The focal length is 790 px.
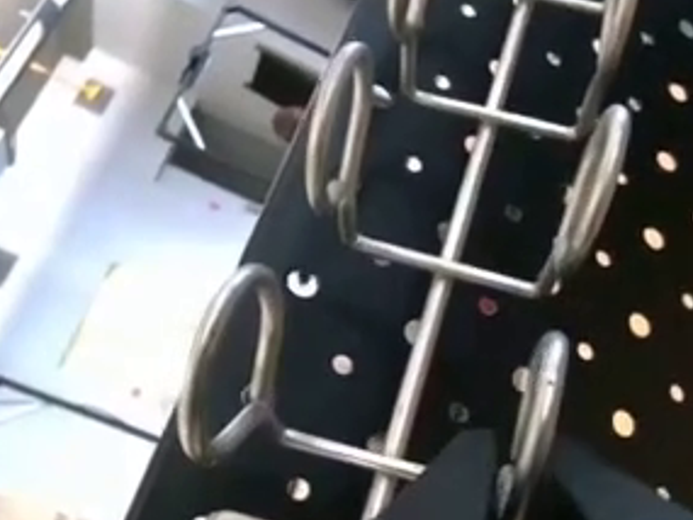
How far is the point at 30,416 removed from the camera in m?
3.371

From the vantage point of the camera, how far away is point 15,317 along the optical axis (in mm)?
4686

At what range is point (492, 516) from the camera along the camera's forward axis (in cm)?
8.0

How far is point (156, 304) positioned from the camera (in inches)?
192.71

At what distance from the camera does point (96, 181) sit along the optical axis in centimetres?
490.4

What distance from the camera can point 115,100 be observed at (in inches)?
196.37

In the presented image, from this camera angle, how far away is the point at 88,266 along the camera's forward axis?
483.9cm

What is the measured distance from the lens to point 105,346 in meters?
4.799

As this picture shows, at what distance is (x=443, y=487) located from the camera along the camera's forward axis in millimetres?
82
